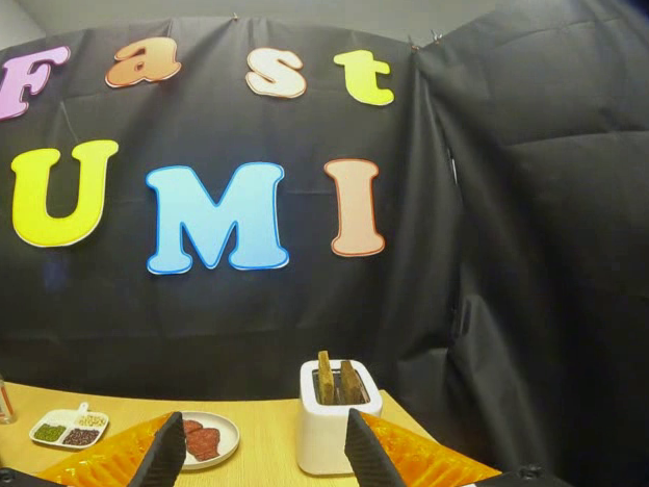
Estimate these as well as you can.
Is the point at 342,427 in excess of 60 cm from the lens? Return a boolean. False
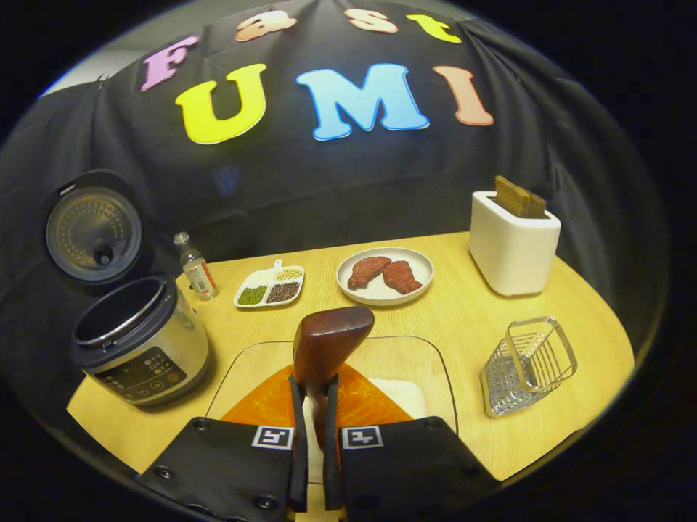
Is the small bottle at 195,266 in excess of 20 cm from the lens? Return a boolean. True
